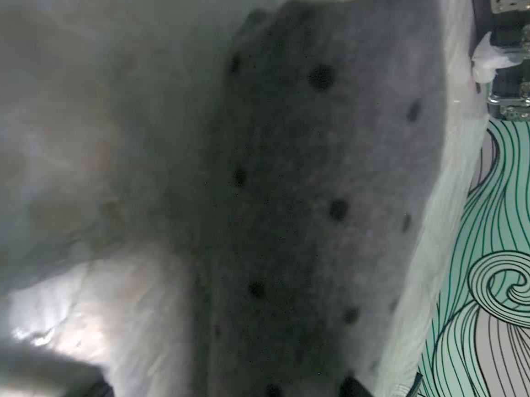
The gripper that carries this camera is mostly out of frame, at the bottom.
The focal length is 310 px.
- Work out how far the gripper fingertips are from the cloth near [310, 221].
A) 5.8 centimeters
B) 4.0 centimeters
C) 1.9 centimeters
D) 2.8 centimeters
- A)
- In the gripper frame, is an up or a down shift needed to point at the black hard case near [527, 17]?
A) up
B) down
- A)
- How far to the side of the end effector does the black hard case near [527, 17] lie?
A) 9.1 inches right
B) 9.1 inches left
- A)
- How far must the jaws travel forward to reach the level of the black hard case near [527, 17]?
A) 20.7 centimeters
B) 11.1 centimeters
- A)
